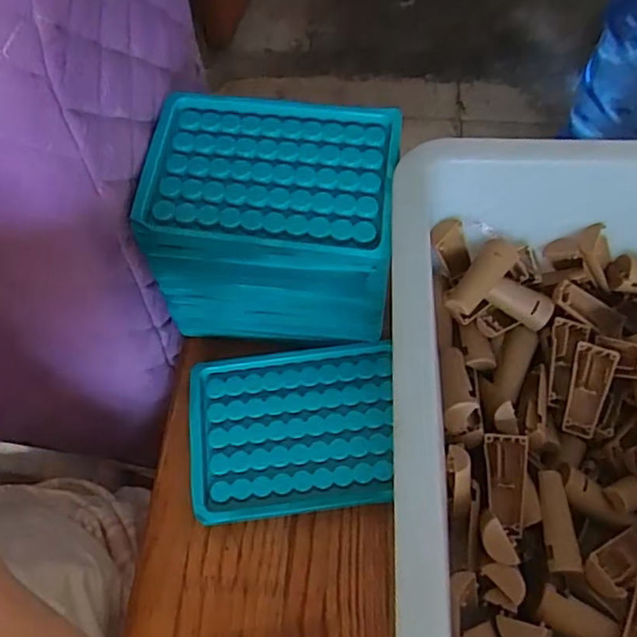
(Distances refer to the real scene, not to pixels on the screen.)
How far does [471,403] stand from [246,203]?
15.2 cm

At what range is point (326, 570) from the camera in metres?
0.341

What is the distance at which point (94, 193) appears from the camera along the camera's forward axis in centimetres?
29.5

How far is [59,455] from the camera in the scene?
49.6 cm

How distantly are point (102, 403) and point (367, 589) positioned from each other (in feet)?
0.686

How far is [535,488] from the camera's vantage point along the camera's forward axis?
12.48 inches

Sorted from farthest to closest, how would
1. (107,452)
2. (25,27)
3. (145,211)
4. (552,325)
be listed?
(107,452), (552,325), (145,211), (25,27)

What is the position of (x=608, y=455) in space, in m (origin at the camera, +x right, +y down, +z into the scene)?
(0.157, 0.074, 0.337)

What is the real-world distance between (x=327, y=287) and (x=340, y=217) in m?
0.040

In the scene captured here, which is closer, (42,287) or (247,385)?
(42,287)

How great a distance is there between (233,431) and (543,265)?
0.207m

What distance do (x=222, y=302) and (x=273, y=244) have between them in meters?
0.069

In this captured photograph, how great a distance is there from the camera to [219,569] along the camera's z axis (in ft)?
1.123

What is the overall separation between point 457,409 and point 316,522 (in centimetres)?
11.1

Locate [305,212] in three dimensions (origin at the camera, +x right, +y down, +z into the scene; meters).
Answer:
(-0.006, -0.054, 0.320)

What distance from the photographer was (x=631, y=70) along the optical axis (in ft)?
3.089

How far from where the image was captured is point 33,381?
39.5 cm

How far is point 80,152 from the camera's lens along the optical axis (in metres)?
0.278

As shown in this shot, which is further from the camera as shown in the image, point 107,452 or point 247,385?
point 107,452

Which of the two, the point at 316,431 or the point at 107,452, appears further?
the point at 107,452

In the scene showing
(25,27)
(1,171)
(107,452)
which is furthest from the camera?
(107,452)

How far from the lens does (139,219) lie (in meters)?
0.314

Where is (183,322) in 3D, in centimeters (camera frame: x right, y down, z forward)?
(-8.5, 0.2, 39.2)
